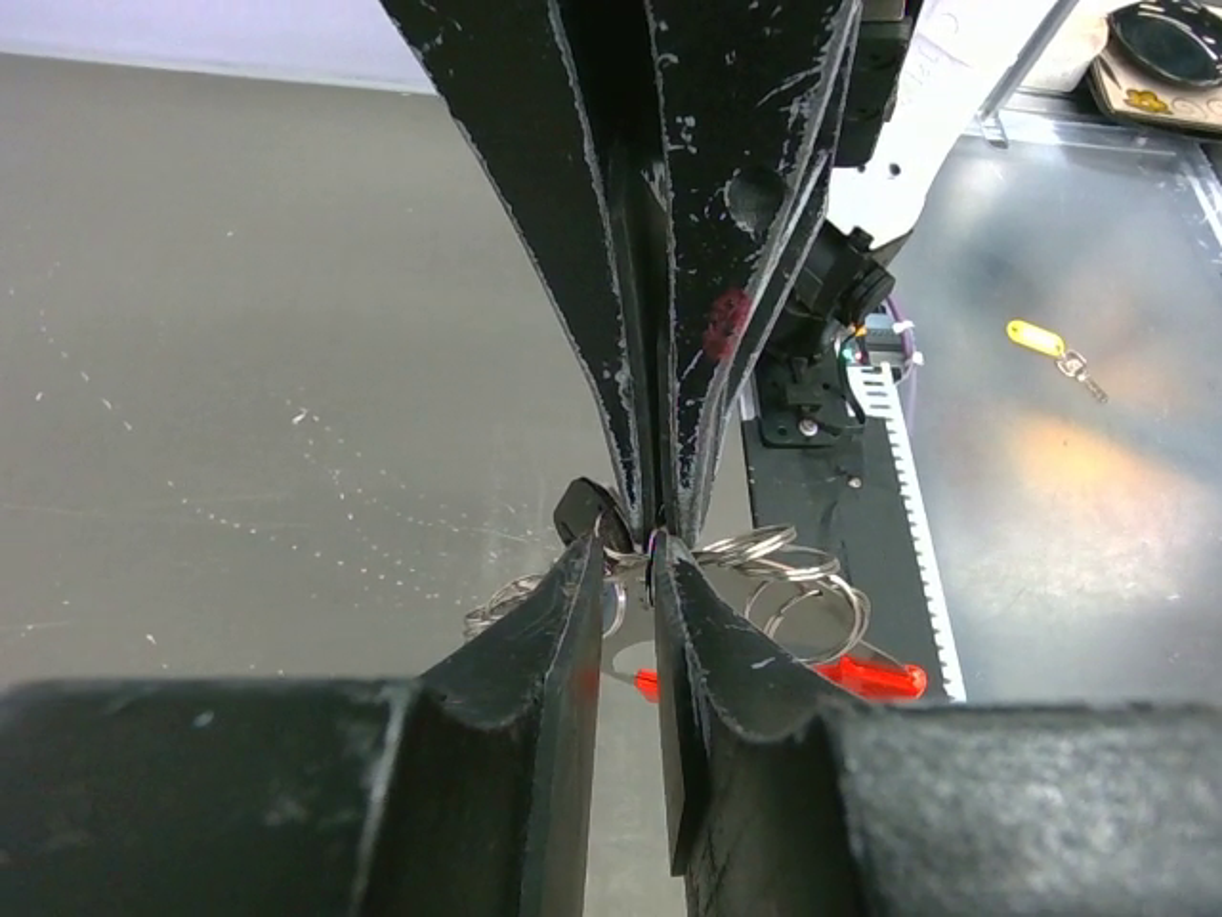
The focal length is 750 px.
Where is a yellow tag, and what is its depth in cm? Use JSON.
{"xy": [1028, 335], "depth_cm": 62.9}
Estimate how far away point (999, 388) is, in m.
0.602
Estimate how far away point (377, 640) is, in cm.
45.0
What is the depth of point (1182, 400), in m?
0.626
